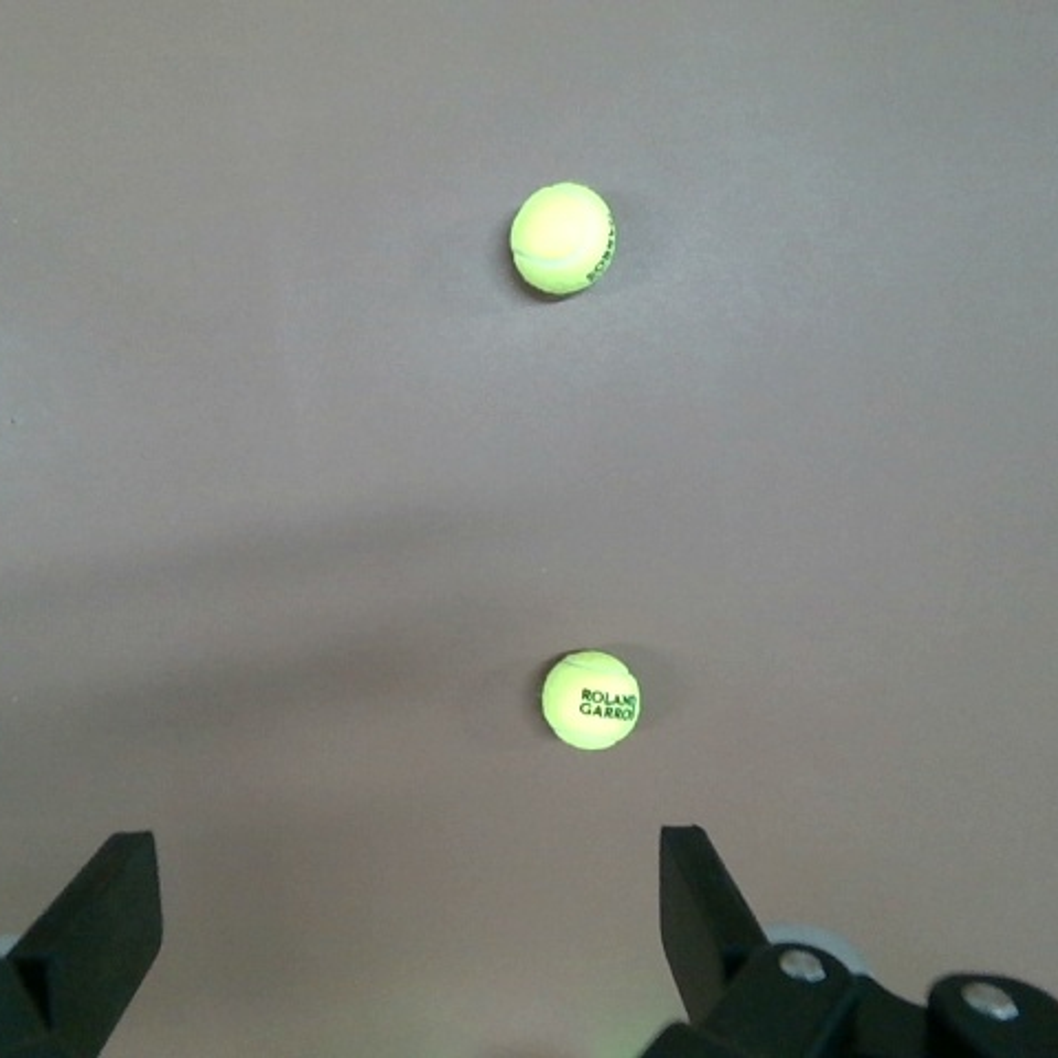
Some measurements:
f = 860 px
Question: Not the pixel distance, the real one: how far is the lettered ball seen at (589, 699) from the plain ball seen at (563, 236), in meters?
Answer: roughly 0.302 m

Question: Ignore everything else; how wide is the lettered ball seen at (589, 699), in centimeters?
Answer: 6.8 cm, roughly.

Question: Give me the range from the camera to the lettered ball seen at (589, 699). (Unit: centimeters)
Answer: Approximately 57.9 cm.

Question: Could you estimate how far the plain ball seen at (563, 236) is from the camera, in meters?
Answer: About 0.526 m.

